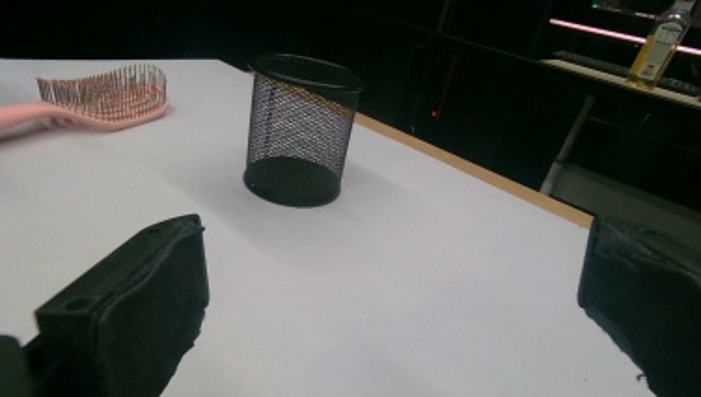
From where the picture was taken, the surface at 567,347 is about 240 millimetres away.
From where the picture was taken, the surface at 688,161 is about 1443 millimetres away.
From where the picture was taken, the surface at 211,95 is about 516 millimetres away.
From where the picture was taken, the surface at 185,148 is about 373 millimetres away.
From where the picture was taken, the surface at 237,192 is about 323 millimetres away.
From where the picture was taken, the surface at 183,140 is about 388 millimetres away.
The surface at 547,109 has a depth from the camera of 1632 millimetres.
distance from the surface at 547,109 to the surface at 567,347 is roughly 1609 millimetres
